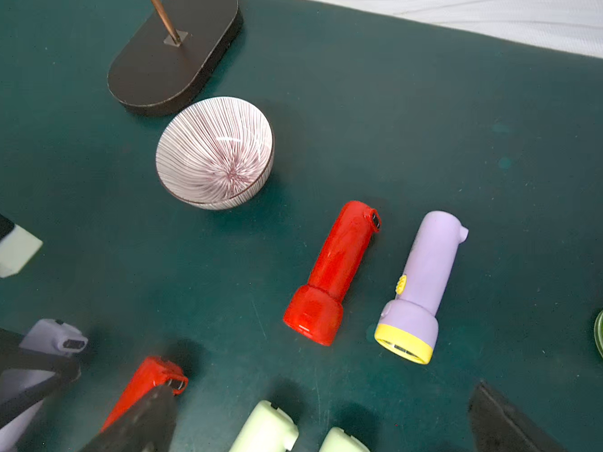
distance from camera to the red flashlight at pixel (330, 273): 0.259 meters.
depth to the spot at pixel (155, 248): 0.326 meters.
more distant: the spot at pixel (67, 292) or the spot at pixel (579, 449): The spot at pixel (67, 292).
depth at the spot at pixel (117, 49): 0.451 meters.
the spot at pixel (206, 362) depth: 0.277 meters.
